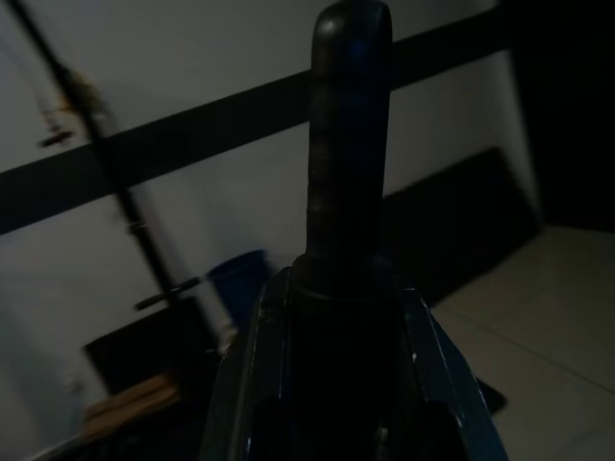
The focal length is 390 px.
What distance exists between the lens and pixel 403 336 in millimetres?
74

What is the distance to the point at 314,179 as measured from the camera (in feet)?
0.24

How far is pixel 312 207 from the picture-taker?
0.251 feet

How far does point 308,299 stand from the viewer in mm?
76

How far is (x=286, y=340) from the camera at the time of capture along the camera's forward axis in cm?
6.9

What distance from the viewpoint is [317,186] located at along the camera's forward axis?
0.07m

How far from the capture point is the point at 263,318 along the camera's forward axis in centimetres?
7.3

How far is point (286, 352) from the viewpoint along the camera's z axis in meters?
0.07

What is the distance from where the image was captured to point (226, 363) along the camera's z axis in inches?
2.79
